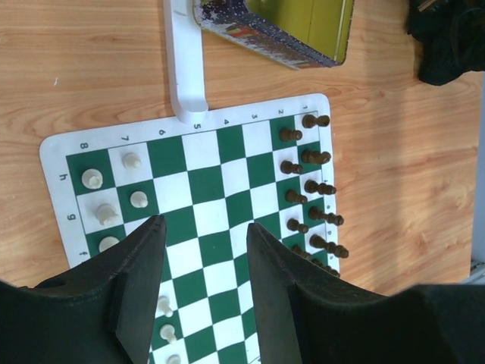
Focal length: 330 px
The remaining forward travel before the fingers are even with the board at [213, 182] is 5.9 in.
